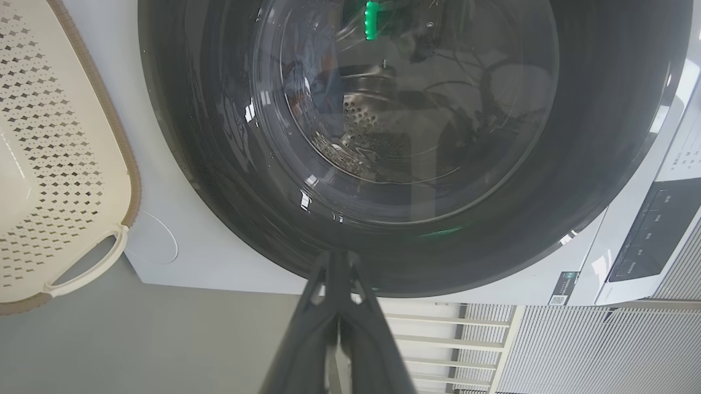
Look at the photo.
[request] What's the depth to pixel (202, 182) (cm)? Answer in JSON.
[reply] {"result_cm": 36.3}
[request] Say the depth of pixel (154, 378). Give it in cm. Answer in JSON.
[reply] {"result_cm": 59.6}
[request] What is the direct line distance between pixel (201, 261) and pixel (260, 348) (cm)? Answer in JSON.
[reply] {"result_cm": 65.8}
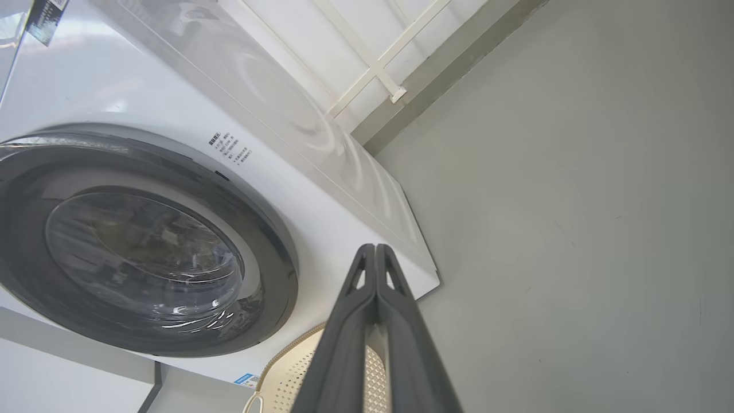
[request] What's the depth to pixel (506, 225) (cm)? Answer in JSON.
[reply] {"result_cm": 53.5}
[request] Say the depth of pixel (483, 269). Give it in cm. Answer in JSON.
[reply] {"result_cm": 51.8}
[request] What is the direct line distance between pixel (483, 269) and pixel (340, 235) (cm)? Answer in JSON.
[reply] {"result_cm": 27.7}
